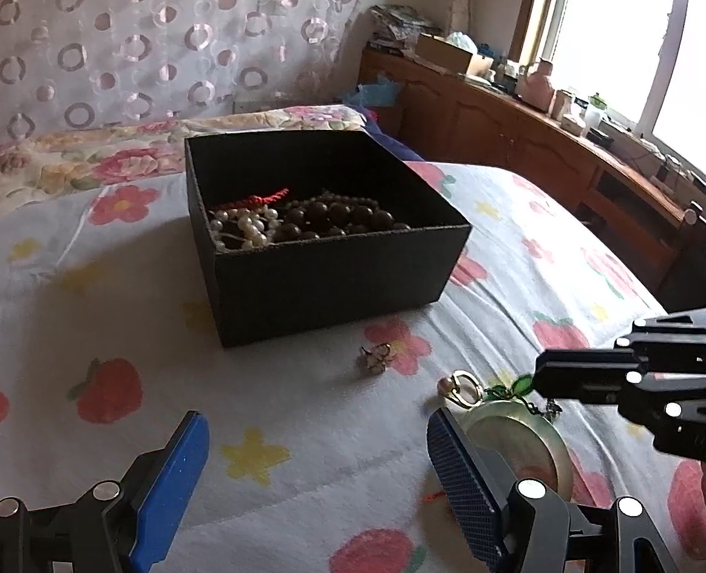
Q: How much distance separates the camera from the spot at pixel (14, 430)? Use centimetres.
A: Close to 10.2 centimetres.
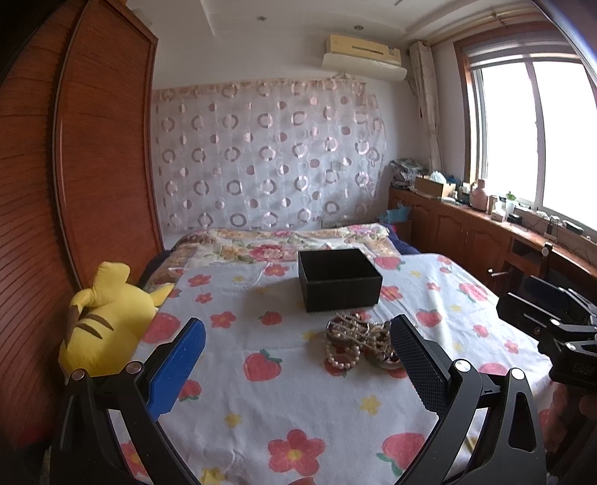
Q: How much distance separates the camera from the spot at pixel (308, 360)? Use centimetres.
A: Close to 26.9 centimetres.
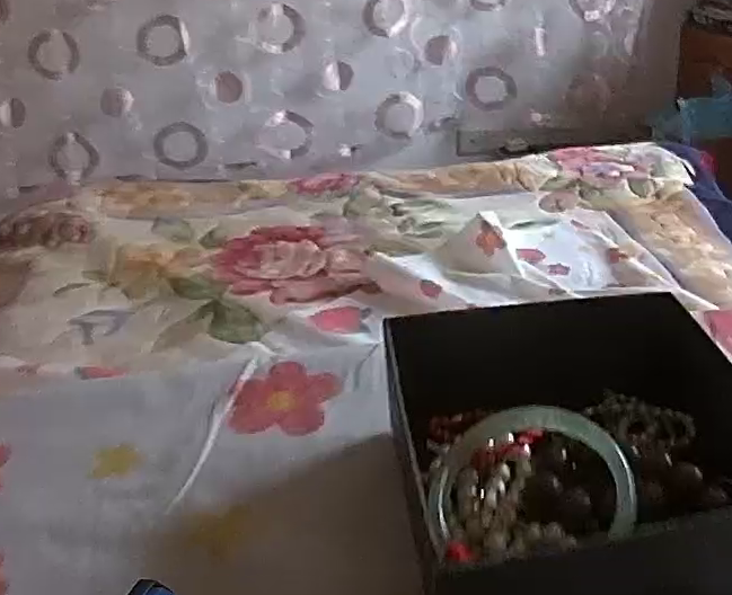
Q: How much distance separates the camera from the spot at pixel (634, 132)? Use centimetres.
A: Close to 199.0 centimetres.
